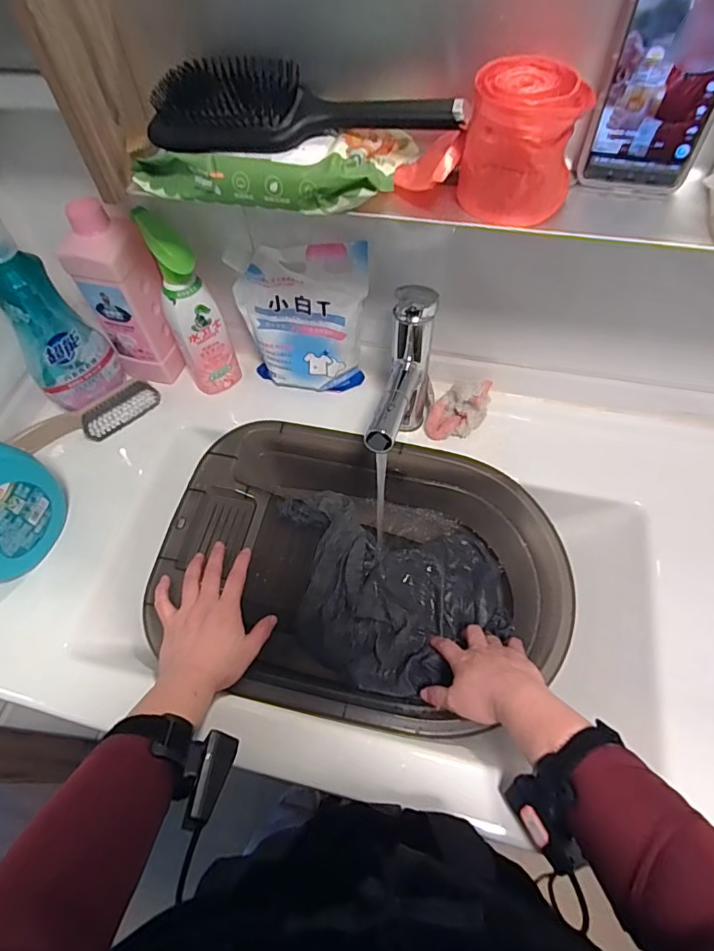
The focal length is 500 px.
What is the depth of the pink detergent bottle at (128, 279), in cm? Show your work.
Edges: (71, 200), (178, 376)
Real size parallel to the image plane ~ 26.2 cm
Size in pixels = sqrt((178 - 71)**2 + (376 - 200)**2) = 206 px
Depth = focal length * real size / size in pixels = 500 * 26.2 / 206 = 63.6 cm
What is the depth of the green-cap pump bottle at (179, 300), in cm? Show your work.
Edges: (140, 206), (221, 392)
Real size parallel to the image plane ~ 25.4 cm
Size in pixels = sqrt((221 - 140)**2 + (392 - 206)**2) = 203 px
Depth = focal length * real size / size in pixels = 500 * 25.4 / 203 = 62.6 cm
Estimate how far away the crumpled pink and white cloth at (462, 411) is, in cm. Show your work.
Edges: (428, 411), (487, 411)
Real size parallel to the image plane ~ 7.7 cm
Size in pixels = 487 - 428 = 59 px
Depth = focal length * real size / size in pixels = 500 * 7.7 / 59 = 65.3 cm
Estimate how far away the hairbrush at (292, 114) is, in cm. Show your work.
Edges: (151, 104), (466, 104)
Real size parallel to the image plane ~ 25.1 cm
Size in pixels = 466 - 151 = 315 px
Depth = focal length * real size / size in pixels = 500 * 25.1 / 315 = 39.8 cm
